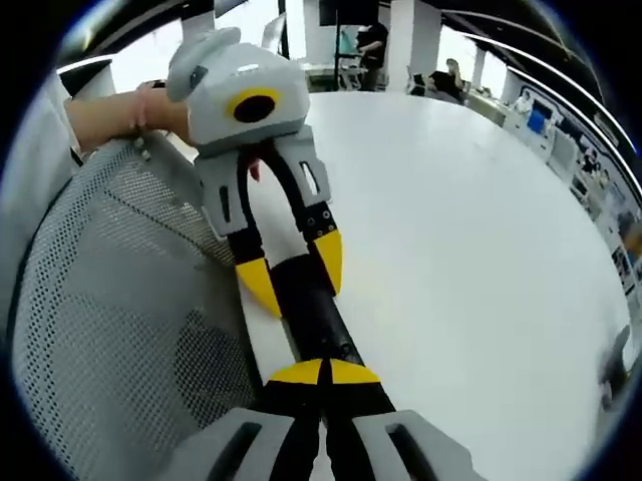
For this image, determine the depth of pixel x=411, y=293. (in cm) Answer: Around 16.8 cm.
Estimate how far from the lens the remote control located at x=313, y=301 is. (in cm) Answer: Around 14.7 cm.
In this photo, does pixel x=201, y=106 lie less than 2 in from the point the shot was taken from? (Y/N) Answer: N.
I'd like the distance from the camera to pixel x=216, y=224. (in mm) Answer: Around 127 mm.
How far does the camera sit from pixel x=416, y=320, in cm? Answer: Around 15.4 cm.
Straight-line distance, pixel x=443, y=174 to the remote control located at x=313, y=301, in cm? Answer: Around 28.2 cm.
